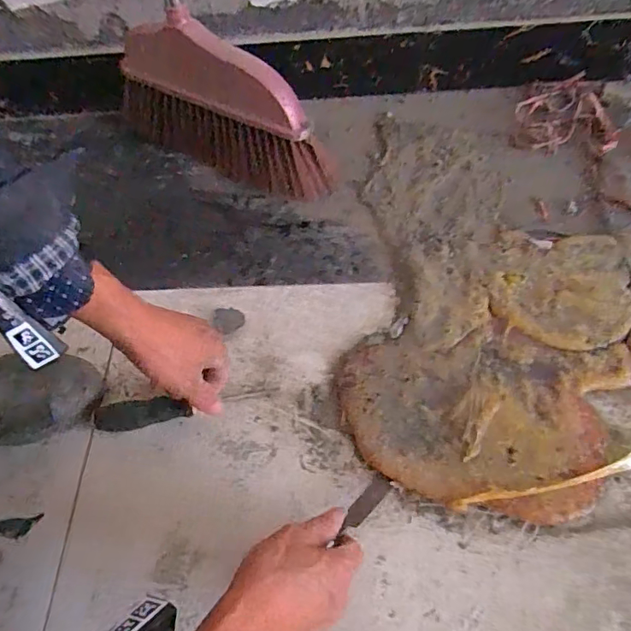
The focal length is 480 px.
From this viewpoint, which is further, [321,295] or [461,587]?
[321,295]

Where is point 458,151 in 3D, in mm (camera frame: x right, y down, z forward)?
(199, -226, 674)

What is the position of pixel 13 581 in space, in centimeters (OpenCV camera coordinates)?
(-28.1, 24.8, 44.0)

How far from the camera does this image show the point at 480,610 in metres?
0.397

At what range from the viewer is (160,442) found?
19.41 inches

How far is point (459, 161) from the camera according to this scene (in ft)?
2.191

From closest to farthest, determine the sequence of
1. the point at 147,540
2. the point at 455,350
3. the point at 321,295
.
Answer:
the point at 147,540
the point at 455,350
the point at 321,295

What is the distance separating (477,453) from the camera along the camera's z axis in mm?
452

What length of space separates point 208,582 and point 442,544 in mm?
217

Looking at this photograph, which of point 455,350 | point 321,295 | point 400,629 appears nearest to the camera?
point 400,629

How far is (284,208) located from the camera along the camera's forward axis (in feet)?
2.142

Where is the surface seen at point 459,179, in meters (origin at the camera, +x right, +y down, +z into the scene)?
(0.193, -0.182, 0.649)

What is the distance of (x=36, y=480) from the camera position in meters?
0.485

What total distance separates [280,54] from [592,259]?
0.498 m

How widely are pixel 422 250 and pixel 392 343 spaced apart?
5.27 inches

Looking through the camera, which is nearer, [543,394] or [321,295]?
[543,394]

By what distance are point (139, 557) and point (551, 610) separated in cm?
37.1

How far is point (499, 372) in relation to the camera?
1.631 feet

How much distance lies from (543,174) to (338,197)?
0.276 m

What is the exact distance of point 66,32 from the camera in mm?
687

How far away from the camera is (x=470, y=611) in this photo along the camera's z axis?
0.397 meters

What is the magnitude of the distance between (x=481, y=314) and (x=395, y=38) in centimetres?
41.6
